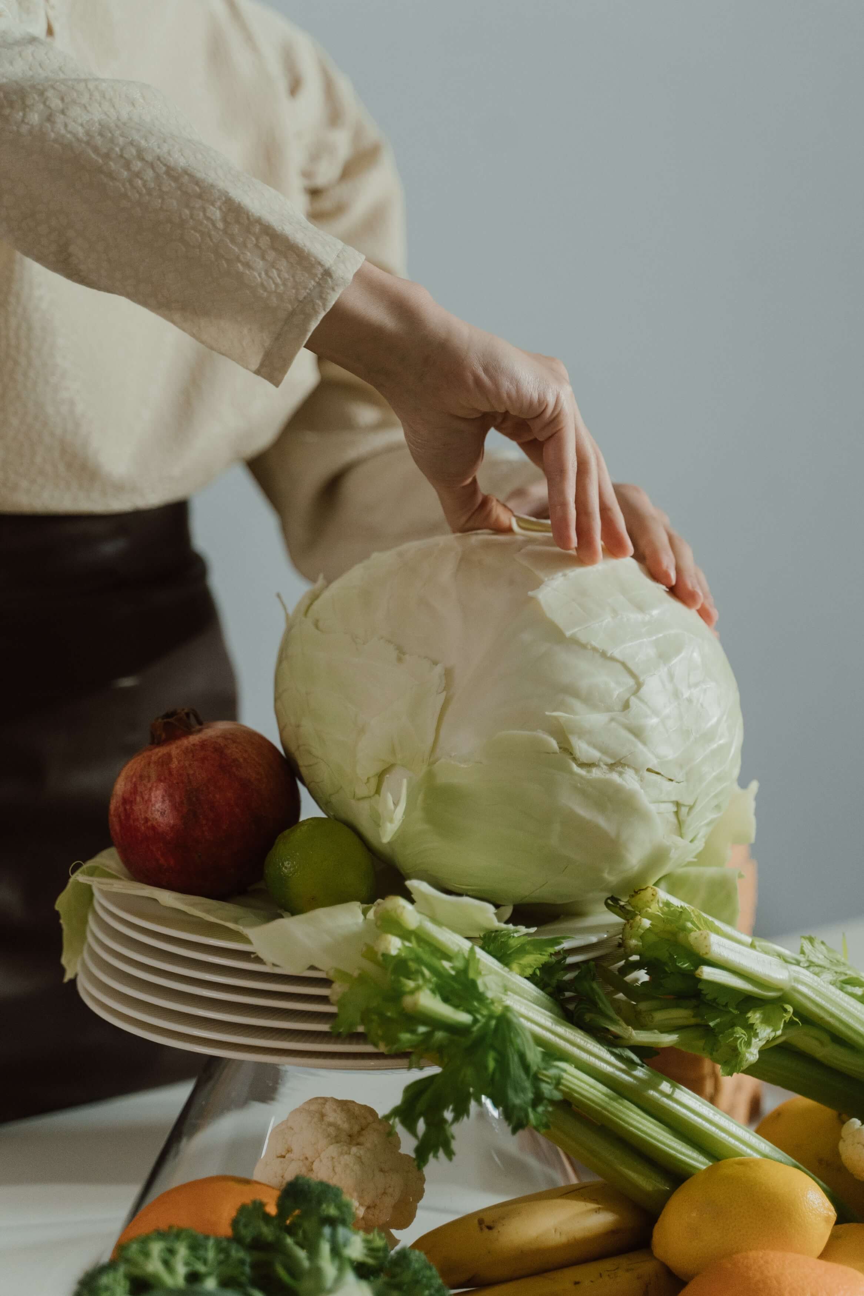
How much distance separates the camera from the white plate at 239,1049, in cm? 90.6 centimetres
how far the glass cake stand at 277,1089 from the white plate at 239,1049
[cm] 7.3 centimetres
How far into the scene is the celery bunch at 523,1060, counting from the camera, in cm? 78.7 centimetres
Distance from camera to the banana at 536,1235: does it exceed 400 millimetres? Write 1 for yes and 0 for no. 1
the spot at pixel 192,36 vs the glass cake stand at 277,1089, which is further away the spot at pixel 192,36
